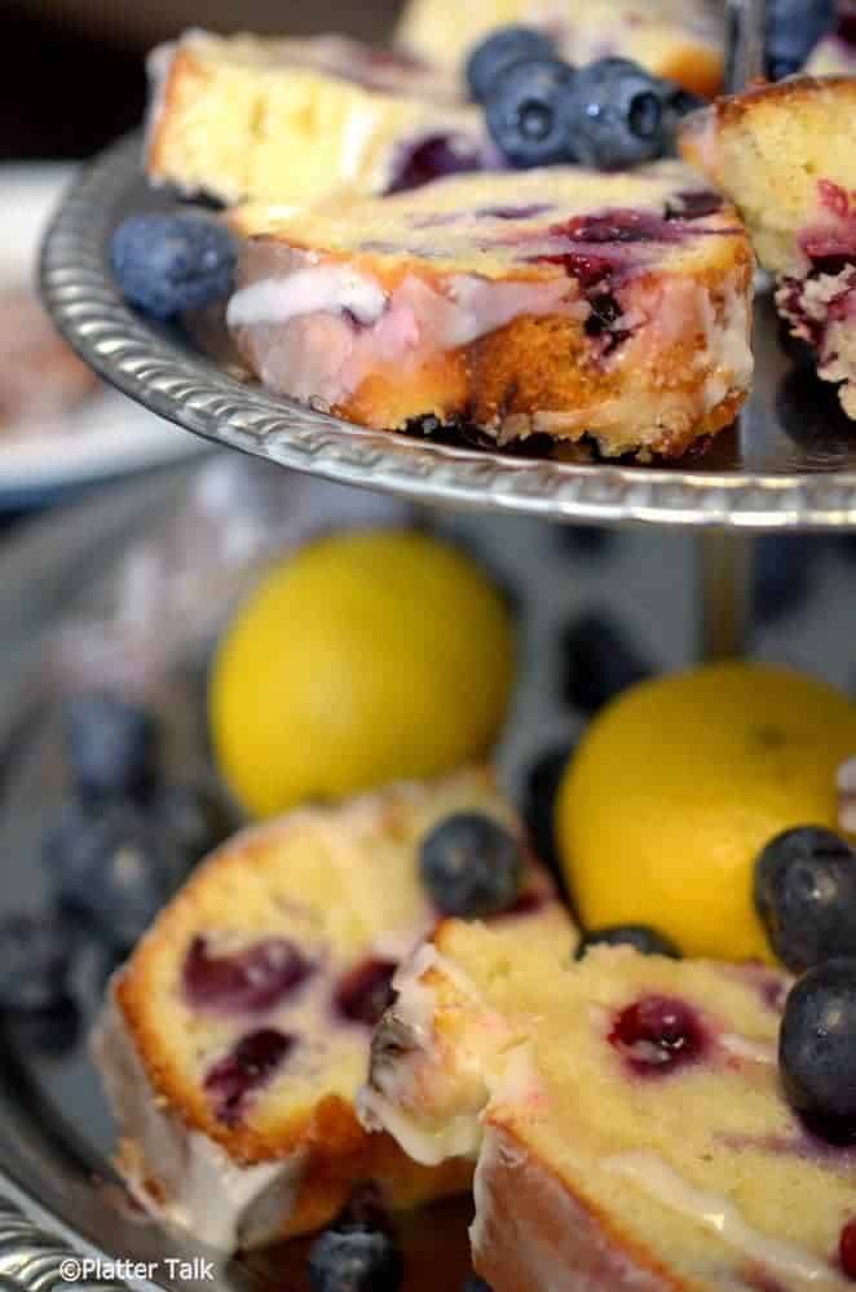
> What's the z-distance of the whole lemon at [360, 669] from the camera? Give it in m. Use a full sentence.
From the viewpoint of this photo, the whole lemon at [360, 669] is 0.508 meters away.
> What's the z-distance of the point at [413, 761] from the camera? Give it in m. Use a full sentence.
From the viewpoint of this photo, the point at [413, 761] is 0.511 meters away.
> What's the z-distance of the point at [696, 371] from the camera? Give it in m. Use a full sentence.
From the viewpoint of this photo, the point at [696, 371] is 0.369 meters away.
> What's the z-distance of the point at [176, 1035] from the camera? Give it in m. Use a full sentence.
From the viewpoint of this photo, the point at [176, 1035] is 0.428 meters away.
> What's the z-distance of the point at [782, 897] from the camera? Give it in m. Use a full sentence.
From the viewpoint of this photo, the point at [782, 897] is 0.410 meters away.
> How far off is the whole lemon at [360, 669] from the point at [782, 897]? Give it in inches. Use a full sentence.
The segment joining the point at [782, 897] and the whole lemon at [360, 669] has a length of 4.9 inches.
